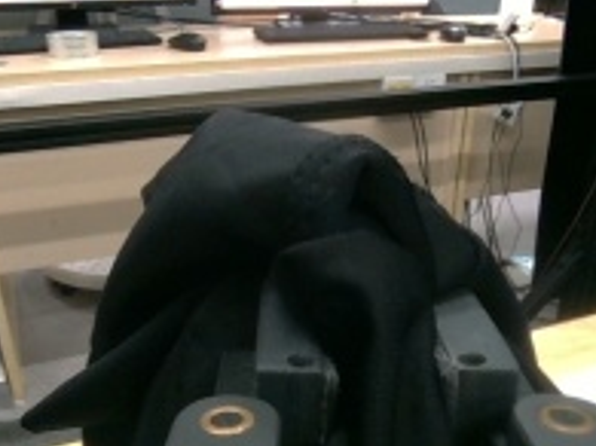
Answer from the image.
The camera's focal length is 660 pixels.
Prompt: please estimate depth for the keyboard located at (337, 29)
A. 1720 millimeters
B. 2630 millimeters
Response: A. 1720 millimeters

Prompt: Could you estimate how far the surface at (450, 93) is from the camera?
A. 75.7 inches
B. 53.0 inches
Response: B. 53.0 inches

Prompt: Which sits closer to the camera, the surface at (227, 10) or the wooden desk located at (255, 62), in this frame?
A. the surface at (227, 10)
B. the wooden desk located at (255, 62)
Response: B. the wooden desk located at (255, 62)

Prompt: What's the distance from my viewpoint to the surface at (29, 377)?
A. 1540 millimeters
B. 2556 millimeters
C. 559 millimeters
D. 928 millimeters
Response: A. 1540 millimeters

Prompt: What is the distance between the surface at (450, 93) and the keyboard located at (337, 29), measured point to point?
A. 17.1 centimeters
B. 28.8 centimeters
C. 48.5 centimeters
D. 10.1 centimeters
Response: C. 48.5 centimeters

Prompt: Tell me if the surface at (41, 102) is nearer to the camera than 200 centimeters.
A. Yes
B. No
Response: A. Yes

